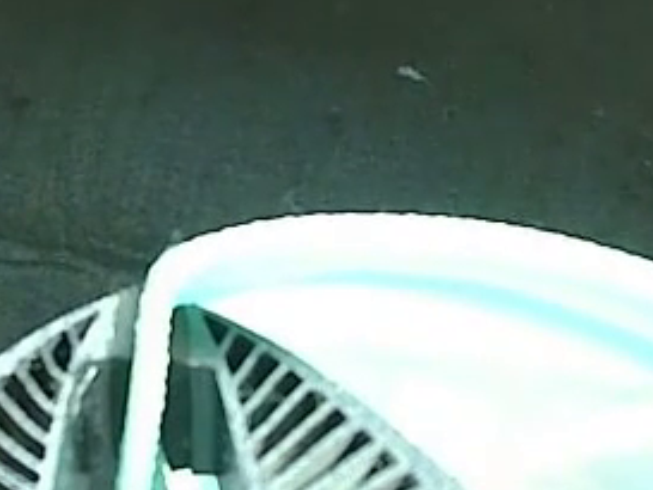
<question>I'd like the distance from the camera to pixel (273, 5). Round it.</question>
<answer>About 38 centimetres.</answer>
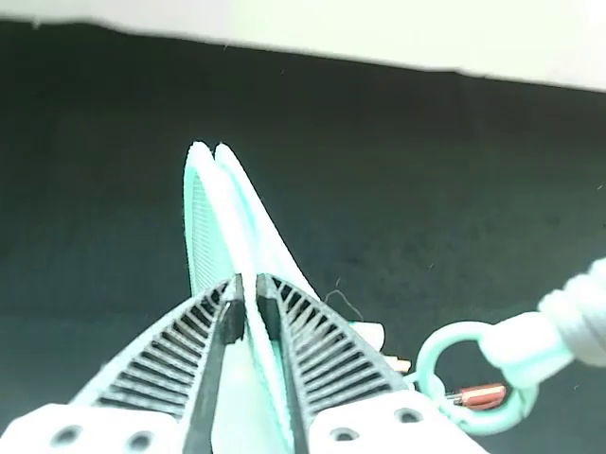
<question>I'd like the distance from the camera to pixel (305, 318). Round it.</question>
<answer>About 11 centimetres.</answer>
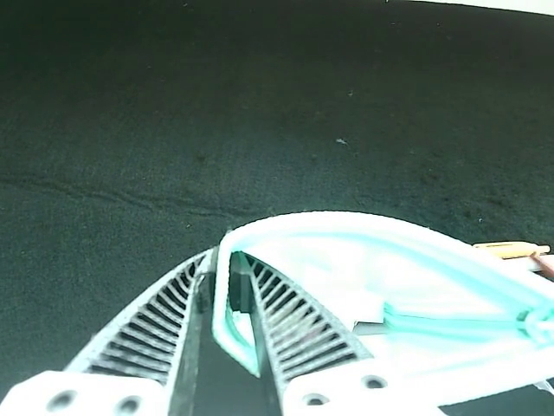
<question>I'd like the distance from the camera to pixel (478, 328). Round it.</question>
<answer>About 14 centimetres.</answer>
